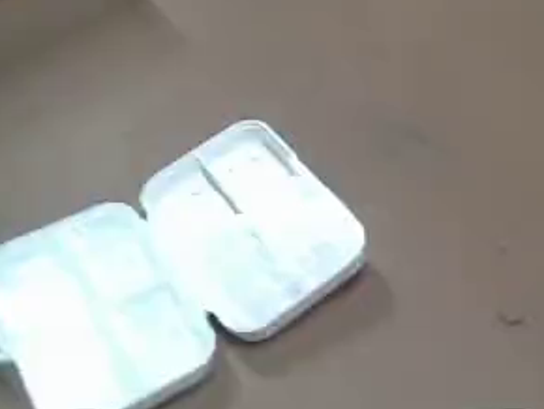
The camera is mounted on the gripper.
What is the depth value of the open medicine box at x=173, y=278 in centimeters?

33.5

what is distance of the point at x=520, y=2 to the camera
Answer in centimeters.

44.2

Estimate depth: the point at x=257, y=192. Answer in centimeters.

35.5

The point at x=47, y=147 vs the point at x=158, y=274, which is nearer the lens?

point at x=158, y=274

